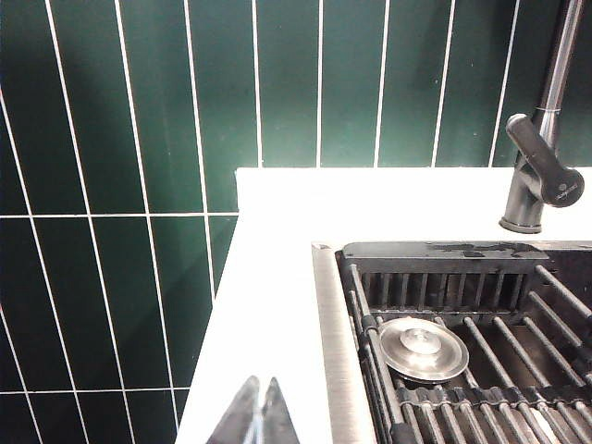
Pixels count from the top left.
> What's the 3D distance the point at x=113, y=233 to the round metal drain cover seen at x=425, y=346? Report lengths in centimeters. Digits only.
43.3
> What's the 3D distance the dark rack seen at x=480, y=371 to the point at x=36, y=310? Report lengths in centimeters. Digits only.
60.1
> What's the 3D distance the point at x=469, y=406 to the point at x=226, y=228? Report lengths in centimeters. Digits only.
37.0
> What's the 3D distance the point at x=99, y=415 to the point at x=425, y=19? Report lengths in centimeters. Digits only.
75.9
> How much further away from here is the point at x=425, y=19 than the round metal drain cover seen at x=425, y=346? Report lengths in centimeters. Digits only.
11.9
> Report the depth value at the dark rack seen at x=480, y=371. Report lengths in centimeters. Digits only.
38.8
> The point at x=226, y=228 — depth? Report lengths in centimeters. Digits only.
58.3
